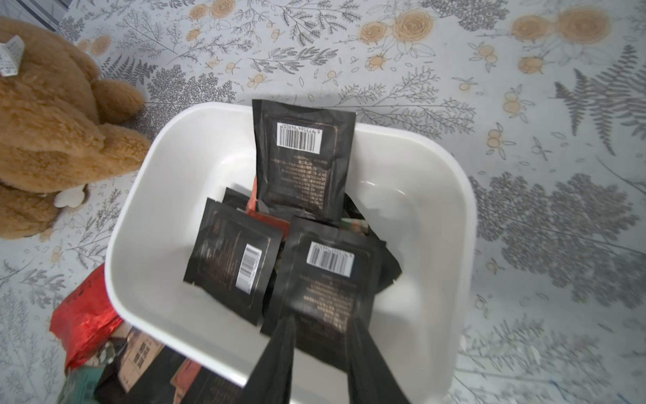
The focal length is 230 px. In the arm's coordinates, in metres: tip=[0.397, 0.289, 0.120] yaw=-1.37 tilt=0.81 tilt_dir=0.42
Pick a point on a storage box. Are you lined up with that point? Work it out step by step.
Storage box: at (158, 209)
Where the gripper would land if it went straight down: (343, 312)
Offset right in the image: about -0.159 m
Offset up in the image: about 0.073 m
Image right, in the arm's axes = (cos(yaw), sin(yaw)) = (cos(-1.37), sin(-1.37)) = (0.199, -0.980)
Image up, in the arm's axes = (-sin(yaw), cos(yaw)) = (0.980, 0.199)
Move = offset right * image right + offset up * image up = -0.159 * (0.199, -0.980) + 0.073 * (0.980, 0.199) = (0.040, 0.170) m
Goal = tip + move = (0.397, 0.289) + (0.040, 0.170) = (0.437, 0.459) m
Distance to move = sqrt(0.040^2 + 0.170^2) = 0.175 m
Lined up (within 0.02 m)? 0.175 >= 0.02, so no
